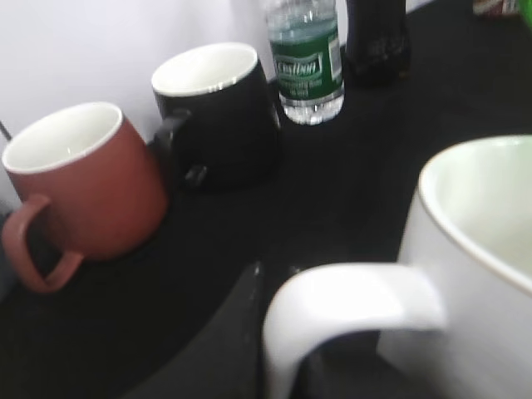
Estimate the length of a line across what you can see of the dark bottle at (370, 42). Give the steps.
Physical size ≈ 4.9 cm
Edge pixels: (346, 43), (409, 42)
Size in pixels = sqrt((409 - 346)^2 + (43 - 42)^2) = 63 px
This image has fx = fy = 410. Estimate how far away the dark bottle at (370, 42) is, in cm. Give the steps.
Depth = focal length * physical size / size in pixels = 410 * 4.9 / 63 = 31.9 cm
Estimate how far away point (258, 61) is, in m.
0.26
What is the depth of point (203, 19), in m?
0.34
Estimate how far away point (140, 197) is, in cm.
24.0
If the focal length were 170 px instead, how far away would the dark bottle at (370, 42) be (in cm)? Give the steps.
Depth = focal length * physical size / size in pixels = 170 * 4.9 / 63 = 13.2 cm
